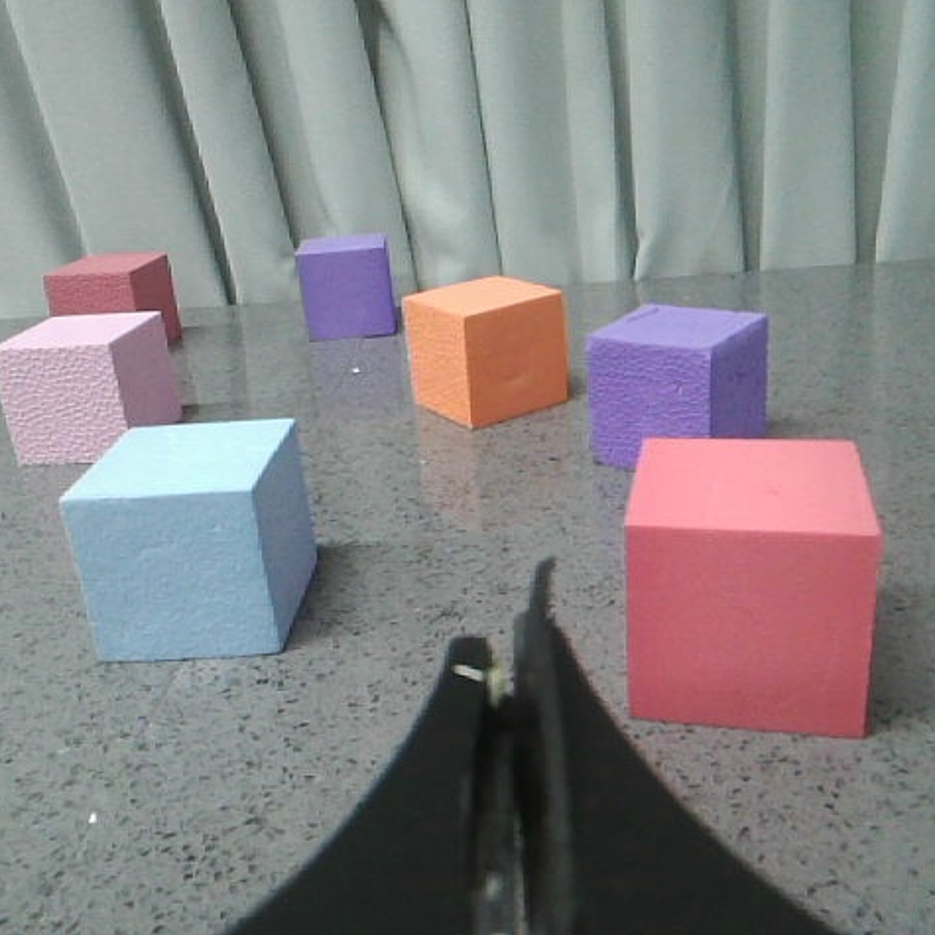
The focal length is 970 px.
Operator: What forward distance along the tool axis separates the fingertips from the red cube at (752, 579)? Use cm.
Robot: 11.8 centimeters
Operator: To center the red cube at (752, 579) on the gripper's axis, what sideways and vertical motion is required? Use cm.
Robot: Right 6.1 centimeters, then down 4.6 centimeters
